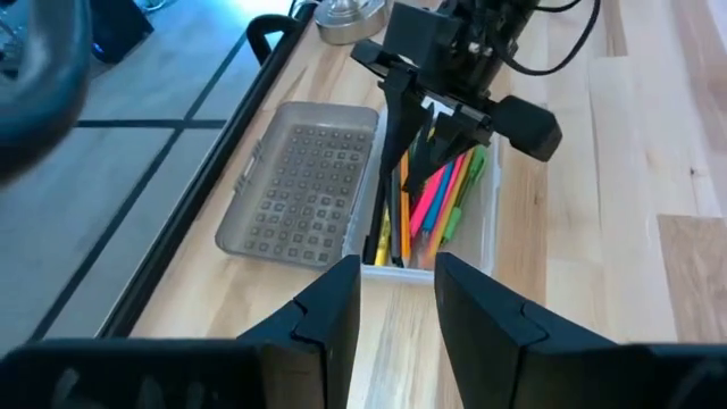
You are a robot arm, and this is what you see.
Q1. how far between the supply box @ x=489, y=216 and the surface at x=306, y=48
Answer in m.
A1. about 0.456 m

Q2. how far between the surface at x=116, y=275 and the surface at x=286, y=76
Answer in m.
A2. about 1.418 m

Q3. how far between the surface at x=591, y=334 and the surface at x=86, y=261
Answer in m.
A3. about 2.053 m

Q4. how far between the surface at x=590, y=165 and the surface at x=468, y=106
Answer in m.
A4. about 0.175 m

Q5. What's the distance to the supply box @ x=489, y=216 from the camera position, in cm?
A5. about 36.0 cm

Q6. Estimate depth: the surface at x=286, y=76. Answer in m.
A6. about 0.599 m

